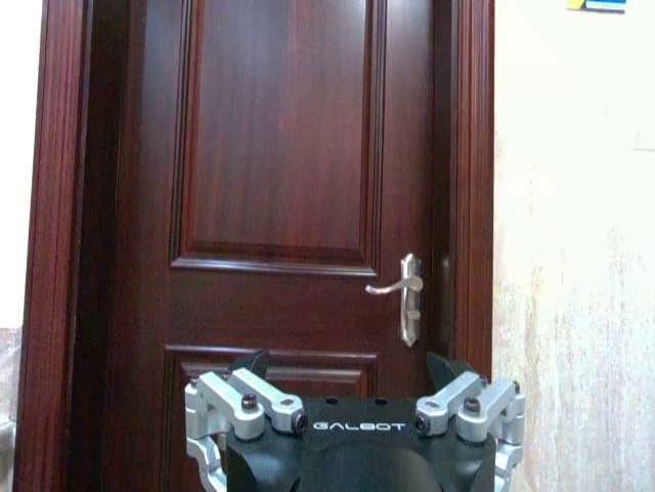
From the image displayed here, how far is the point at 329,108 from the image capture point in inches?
28.88

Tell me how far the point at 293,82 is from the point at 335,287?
0.350m

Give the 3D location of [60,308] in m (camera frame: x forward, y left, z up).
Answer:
(0.584, 0.479, -0.077)

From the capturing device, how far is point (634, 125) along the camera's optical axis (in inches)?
25.97

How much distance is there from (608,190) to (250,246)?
2.397 feet

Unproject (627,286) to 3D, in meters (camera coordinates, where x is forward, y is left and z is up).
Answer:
(0.640, -0.577, -0.053)

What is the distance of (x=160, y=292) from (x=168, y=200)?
148 mm

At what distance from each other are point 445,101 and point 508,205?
20.5cm

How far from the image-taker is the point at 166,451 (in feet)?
2.268

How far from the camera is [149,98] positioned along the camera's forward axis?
71.2cm

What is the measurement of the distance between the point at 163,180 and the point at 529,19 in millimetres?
805

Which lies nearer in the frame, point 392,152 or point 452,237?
point 452,237

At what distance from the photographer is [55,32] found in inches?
23.62

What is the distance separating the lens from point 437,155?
2.369 ft

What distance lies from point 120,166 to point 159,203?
0.098 metres

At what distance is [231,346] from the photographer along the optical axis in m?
0.707

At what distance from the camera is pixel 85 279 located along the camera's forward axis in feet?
2.029

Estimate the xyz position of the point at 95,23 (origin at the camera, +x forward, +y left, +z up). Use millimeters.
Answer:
(626, 447, 322)

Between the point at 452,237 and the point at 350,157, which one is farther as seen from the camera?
the point at 350,157

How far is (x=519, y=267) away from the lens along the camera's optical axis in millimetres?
645
